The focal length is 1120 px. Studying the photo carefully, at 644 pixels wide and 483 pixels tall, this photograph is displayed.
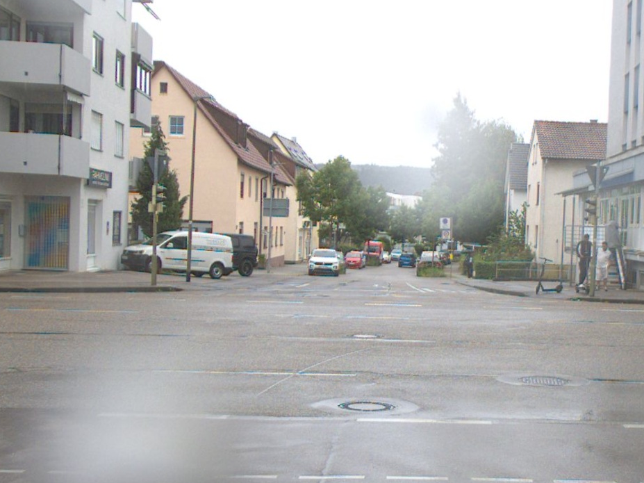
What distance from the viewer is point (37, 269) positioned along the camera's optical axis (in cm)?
4072

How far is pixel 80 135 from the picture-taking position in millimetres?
40587

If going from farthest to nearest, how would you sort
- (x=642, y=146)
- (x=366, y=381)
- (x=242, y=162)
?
(x=242, y=162), (x=642, y=146), (x=366, y=381)

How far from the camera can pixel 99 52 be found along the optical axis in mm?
43277

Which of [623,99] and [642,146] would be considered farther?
[623,99]

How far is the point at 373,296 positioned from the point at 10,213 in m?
15.0

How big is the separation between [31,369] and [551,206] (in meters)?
60.7

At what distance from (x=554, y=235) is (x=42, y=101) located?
138 ft

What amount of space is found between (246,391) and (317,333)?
6947mm

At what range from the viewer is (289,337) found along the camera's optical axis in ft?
68.4

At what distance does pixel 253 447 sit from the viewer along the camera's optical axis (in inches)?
423

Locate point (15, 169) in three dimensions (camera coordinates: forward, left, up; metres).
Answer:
(36.93, 9.76, 2.18)

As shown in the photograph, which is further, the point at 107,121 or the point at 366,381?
the point at 107,121

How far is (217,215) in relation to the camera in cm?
6682

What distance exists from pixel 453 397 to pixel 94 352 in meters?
6.70

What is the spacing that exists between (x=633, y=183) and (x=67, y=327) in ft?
93.8

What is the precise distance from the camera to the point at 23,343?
19.9 m

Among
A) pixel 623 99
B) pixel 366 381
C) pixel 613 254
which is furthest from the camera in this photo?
pixel 623 99

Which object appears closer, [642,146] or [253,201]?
[642,146]

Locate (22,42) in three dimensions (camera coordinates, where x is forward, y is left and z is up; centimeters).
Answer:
(4011, 1031, 652)

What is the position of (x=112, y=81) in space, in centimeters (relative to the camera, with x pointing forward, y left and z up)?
(4557, 822, 601)

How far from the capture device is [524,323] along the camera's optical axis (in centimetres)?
2366

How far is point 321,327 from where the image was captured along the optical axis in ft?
74.0
